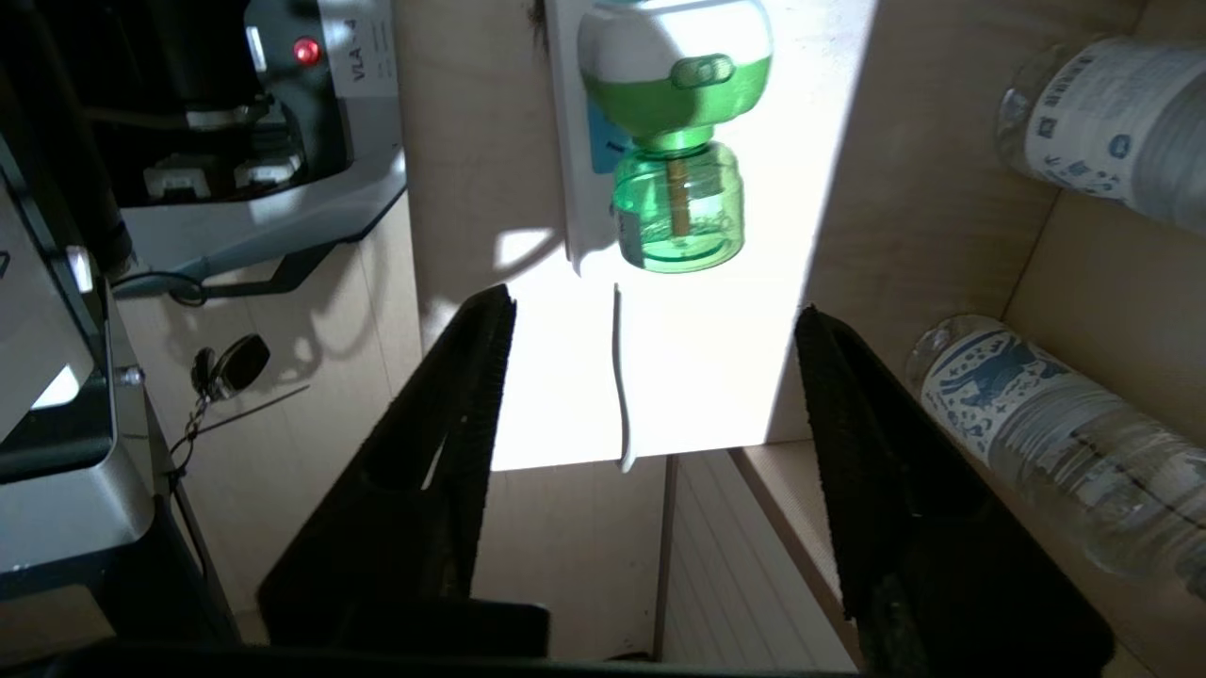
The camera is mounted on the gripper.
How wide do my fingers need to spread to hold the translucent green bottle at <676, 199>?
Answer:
Around 42 millimeters.
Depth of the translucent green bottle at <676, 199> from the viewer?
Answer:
Around 199 millimeters.
